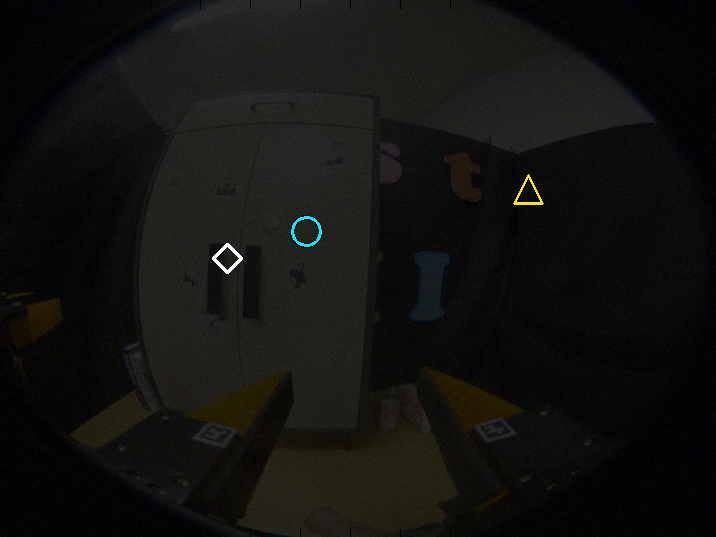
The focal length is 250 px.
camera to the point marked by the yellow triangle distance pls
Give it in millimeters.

830mm

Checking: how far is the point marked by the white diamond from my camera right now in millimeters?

424mm

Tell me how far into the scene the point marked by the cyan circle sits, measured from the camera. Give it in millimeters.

451mm

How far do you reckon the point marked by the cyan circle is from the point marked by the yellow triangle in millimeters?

1015mm

